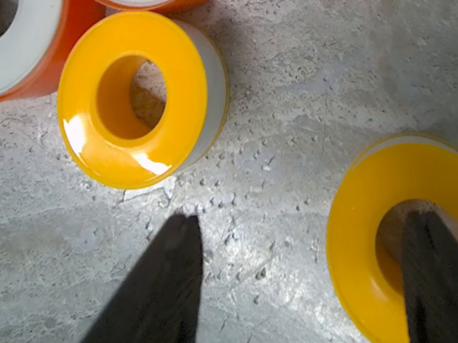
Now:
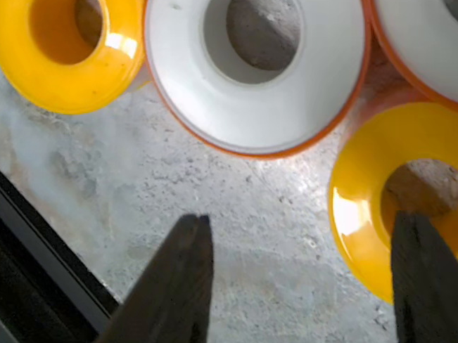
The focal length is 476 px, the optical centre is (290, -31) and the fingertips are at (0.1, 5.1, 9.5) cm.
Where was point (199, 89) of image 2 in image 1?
out of view
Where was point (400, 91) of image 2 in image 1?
[102, 16]
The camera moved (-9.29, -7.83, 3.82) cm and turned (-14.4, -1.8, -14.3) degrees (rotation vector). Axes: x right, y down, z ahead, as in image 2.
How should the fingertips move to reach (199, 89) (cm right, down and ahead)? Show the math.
Match in image 1: out of view, so can't triangulate
Depth by eye ≈ 14.2 cm
Right of the camera ≈ -2.7 cm
Down from the camera ≈ 3.3 cm
Offset = (right, down, depth) - fingertips = (-2.7, 3.3, 14.2) - (0.1, 5.1, 9.5) = (-2.8, -1.8, 4.7) cm
If I closed now, would that point be between the fingertips? no
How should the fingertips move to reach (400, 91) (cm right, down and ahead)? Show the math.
Match in image 1: (102, 16)
Lens distortion: small
Without the rotation = (102, 16) rotated by (14.4, 1.8, 14.3) degrees = (125, -150)
Disparity in x = 125 - 400 = -275 px
Pixels from centre = 125 - 290 = -165 px
Depth = (focal length × move right - pixels from centre × move ahead) / disparity = (476 × (-9.29) - (-165) × 3.82) / (-275) = (-4422.04 - (-630.3)) / (-275) = -3791.74 / (-275) = 13.8 cm
Right of the camera ≈ 3.2 cm
Down from the camera ≈ 3.3 cm
Offset = (right, down, depth) - fingertips = (3.2, 3.3, 13.8) - (0.1, 5.1, 9.5) = (3.1, -1.8, 4.3) cm
If I closed now, would that point be between the fingertips? no
